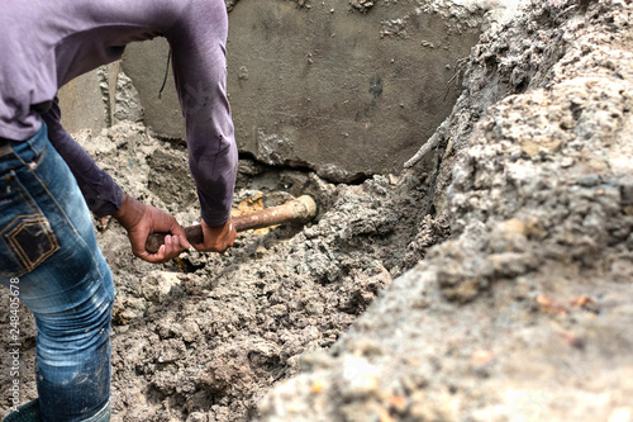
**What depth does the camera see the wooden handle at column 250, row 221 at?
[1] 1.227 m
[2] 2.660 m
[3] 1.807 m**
3

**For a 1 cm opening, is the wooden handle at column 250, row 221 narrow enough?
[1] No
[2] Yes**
1

